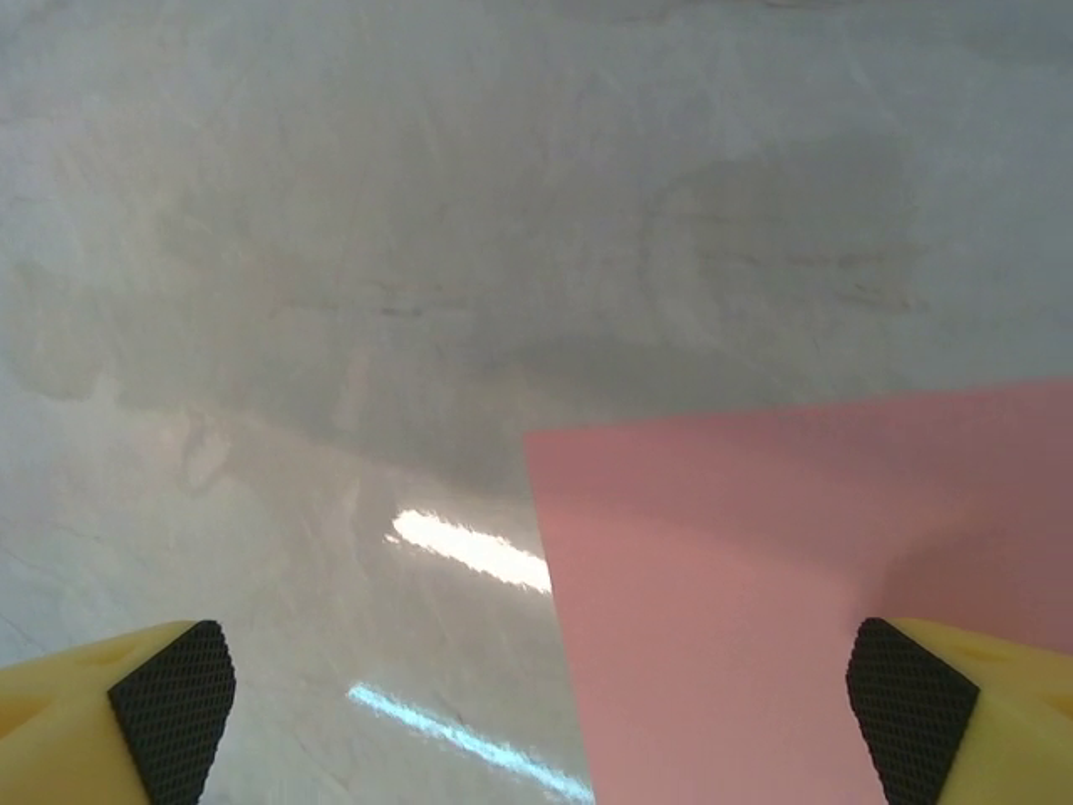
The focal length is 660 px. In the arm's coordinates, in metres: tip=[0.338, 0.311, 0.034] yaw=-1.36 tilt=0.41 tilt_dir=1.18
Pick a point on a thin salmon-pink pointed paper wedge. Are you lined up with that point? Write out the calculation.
Thin salmon-pink pointed paper wedge: at (721, 549)
Spot straight below the gripper: (581, 581)
Offset right in the image ≈ 0.022 m
Offset up in the image ≈ 0.010 m
Image right, in the arm's axes = (cos(yaw), sin(yaw)) = (cos(-1.36), sin(-1.36)) = (0.209, -0.978)
Image up, in the arm's axes = (-sin(yaw), cos(yaw)) = (0.978, 0.209)
Move = offset right * image right + offset up * image up = 0.022 * (0.209, -0.978) + 0.010 * (0.978, 0.209) = (0.014, -0.019) m
New position = tip + move = (0.338, 0.311) + (0.014, -0.019) = (0.352, 0.292) m
Length of the move = sqrt(0.014^2 + (-0.019)^2) = 0.024 m
Lined up (within 0.02 m)? 0.024 >= 0.02, so no
